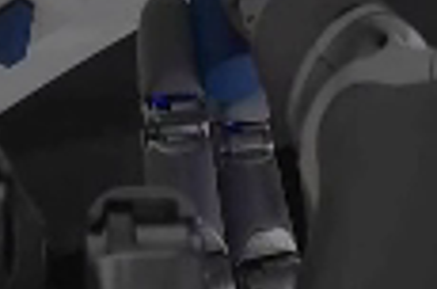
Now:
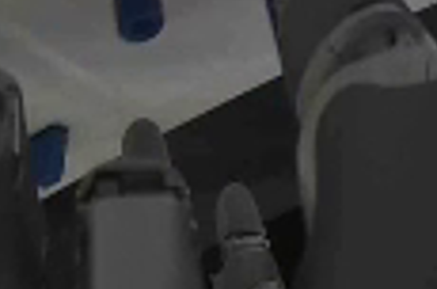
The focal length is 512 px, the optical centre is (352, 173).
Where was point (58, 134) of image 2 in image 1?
[24, 10]
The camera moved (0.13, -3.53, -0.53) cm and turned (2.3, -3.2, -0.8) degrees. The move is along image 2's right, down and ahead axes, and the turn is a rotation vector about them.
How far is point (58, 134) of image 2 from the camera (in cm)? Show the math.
In image 1: (24, 10)
Lens distortion: too large to triangulate
Depth by eye ≈ 19.4 cm
